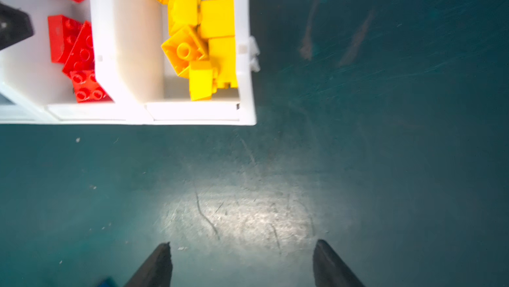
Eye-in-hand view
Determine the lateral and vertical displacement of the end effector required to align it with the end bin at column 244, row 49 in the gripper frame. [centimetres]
right: 0.8; up: 6.4
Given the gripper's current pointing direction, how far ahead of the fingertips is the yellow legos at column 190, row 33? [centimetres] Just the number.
16.0
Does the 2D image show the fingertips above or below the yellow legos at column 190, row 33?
below
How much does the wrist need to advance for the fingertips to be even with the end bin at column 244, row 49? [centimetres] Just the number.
10.8
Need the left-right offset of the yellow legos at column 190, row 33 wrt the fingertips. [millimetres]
left: 40
